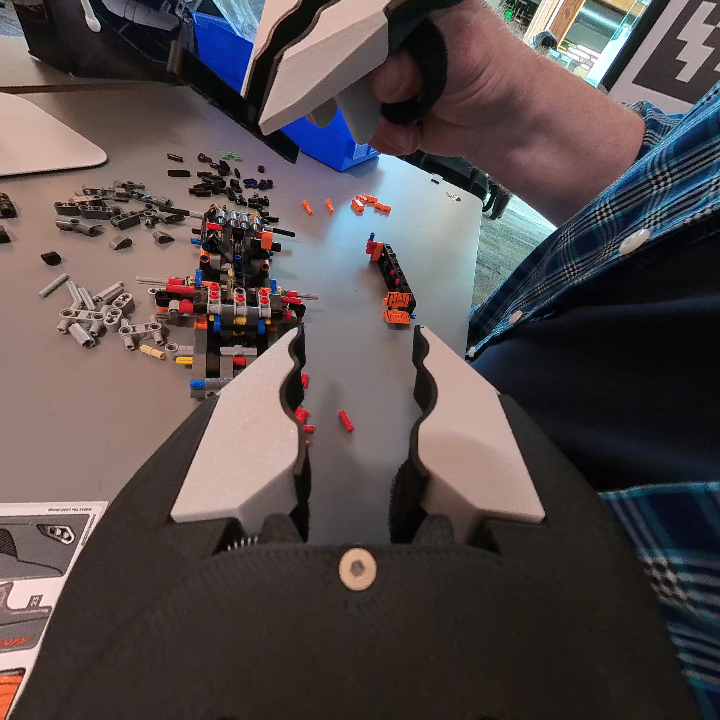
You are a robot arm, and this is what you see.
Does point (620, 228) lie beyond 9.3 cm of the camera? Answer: yes
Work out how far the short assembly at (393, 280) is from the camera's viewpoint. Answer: 31.5 cm
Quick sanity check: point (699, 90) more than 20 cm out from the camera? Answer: yes
